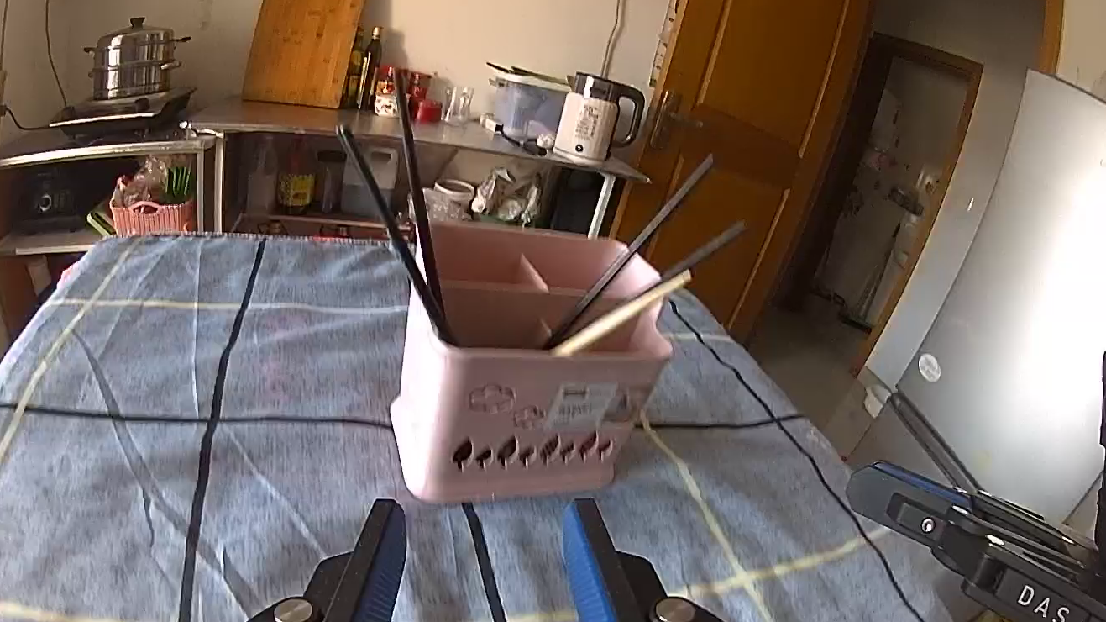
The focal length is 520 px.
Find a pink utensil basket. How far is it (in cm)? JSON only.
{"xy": [492, 419], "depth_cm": 28.9}
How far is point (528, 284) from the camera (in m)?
0.323
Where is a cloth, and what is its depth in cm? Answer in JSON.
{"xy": [76, 487], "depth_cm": 23.8}
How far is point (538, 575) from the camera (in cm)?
28.1
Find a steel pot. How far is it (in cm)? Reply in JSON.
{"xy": [133, 61], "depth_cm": 89.1}
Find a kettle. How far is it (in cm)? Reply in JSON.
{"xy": [594, 99], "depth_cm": 116.5}
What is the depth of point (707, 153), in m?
1.415
